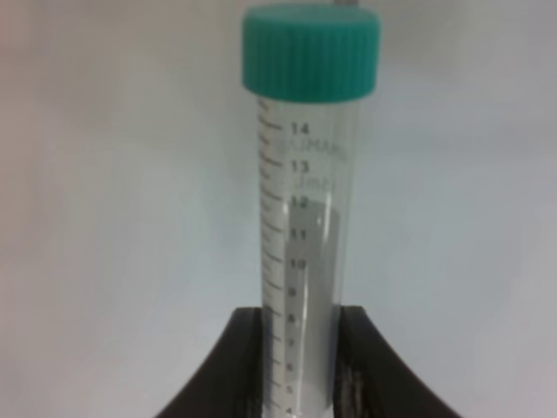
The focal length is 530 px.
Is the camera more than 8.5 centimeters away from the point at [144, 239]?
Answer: Yes.
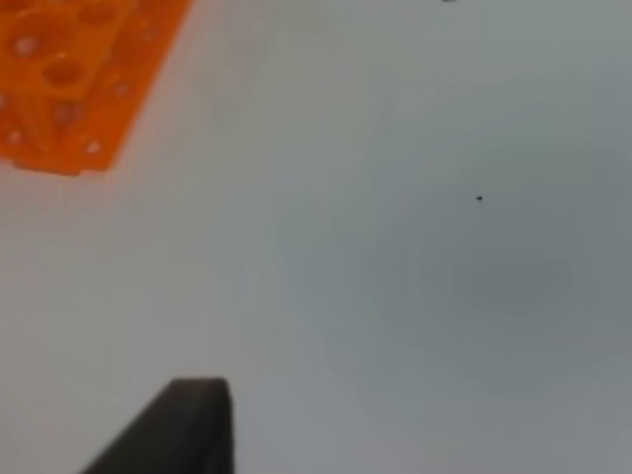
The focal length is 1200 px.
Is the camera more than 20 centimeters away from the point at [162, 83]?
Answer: Yes.
